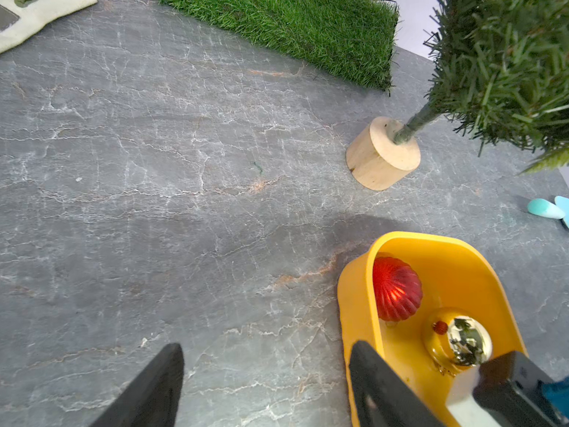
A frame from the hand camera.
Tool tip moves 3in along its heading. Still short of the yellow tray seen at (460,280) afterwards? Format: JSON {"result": true}
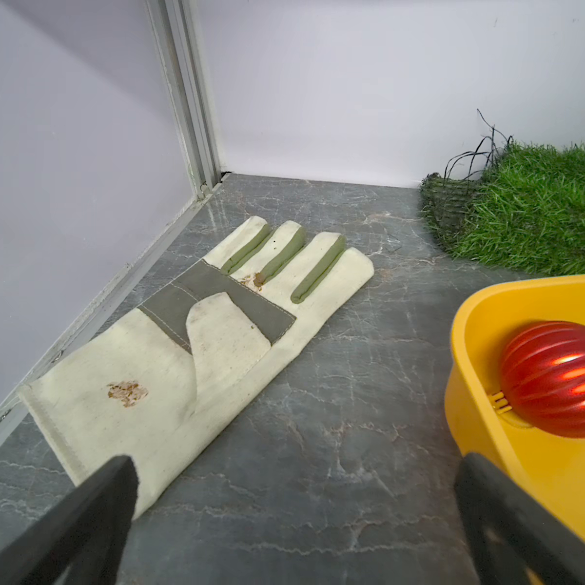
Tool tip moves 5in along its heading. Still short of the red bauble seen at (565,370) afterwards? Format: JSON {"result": false}
